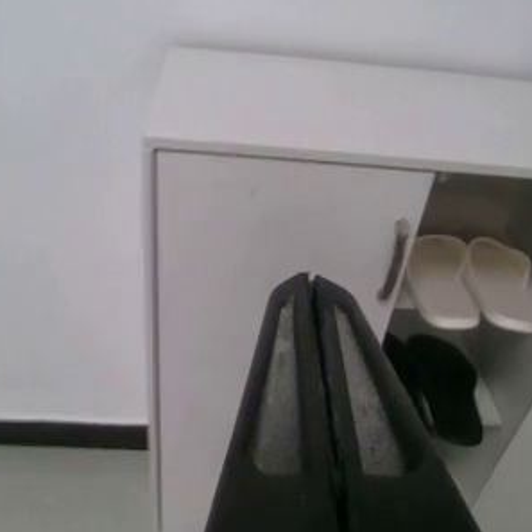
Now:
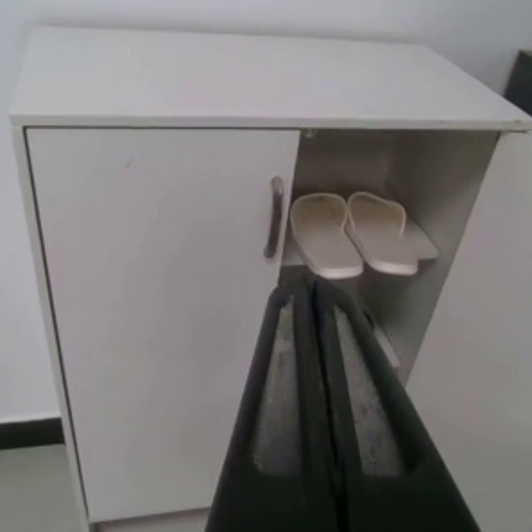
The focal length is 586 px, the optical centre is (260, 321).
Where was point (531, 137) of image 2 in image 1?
out of view
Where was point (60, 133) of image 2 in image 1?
[189, 158]
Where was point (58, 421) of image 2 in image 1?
[145, 429]
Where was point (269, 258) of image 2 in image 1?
[382, 300]
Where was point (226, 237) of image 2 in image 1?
[341, 275]
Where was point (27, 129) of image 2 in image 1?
[158, 152]
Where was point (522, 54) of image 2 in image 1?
out of view
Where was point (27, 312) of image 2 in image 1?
[128, 320]
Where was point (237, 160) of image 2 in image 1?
[364, 198]
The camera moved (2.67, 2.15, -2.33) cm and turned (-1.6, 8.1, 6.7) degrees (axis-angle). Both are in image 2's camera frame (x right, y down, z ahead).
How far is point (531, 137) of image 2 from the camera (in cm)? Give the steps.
Match in image 1: out of view, so can't triangulate
Estimated depth: about 62.2 cm
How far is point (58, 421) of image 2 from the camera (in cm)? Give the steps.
Match in image 1: (145, 429)
Lens distortion: small
With the camera's turn undone = (145, 429) rotated by (1.6, -8.1, -6.7) degrees = (70, 434)
Disparity in y = 434 - 421 = 13 px
Pixels from centre = 434 - 321 = 113 px
Depth = (focal length * move down - pixels from centre * move ahead) / disparity = (586 * 2.15 - 113 * (-2.33)) / 13 = (1259.9 - (-263.29)) / 13 = 1523.19 / 13 = 117.2 cm
